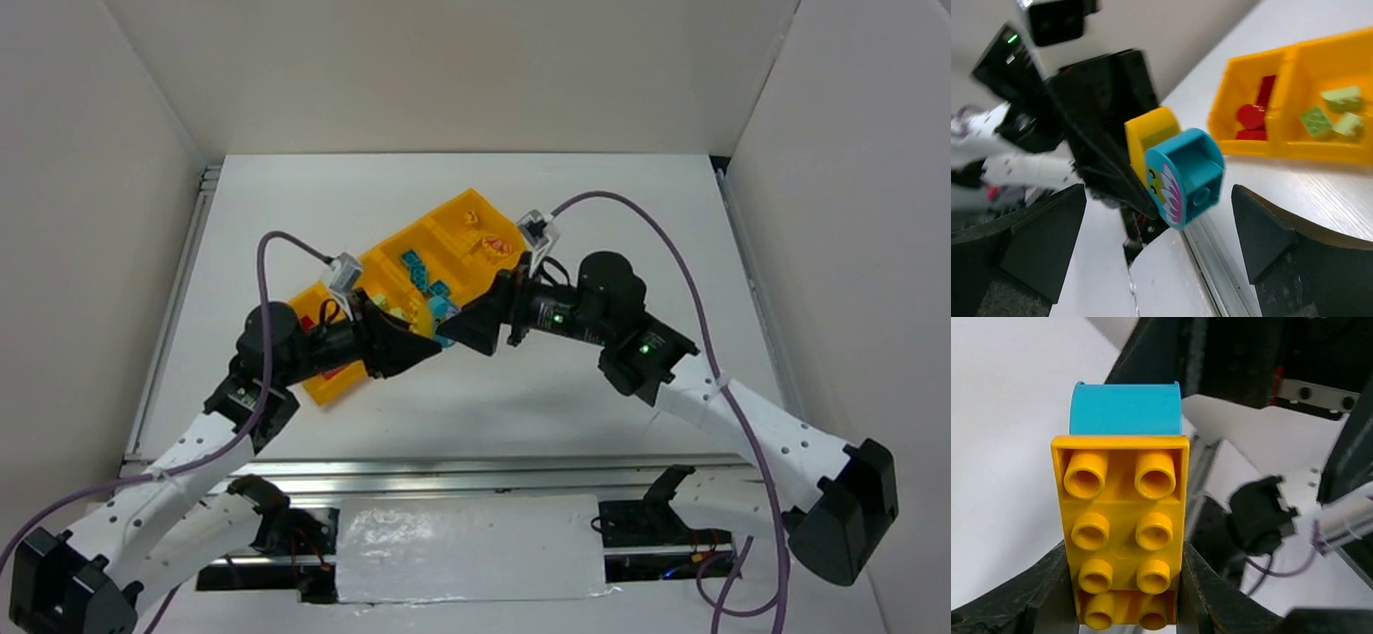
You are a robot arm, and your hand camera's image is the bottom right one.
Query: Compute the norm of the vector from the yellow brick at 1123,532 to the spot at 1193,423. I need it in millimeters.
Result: Roughly 729 mm.
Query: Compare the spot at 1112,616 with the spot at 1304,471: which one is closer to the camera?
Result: The spot at 1112,616.
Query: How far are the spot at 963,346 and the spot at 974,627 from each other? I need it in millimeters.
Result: Roughly 527 mm.
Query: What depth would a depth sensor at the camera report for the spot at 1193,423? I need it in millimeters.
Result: Roughly 826 mm.
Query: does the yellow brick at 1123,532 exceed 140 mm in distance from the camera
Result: No.
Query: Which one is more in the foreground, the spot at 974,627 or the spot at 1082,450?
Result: The spot at 974,627.
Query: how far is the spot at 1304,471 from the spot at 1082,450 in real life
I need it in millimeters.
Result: Roughly 455 mm.
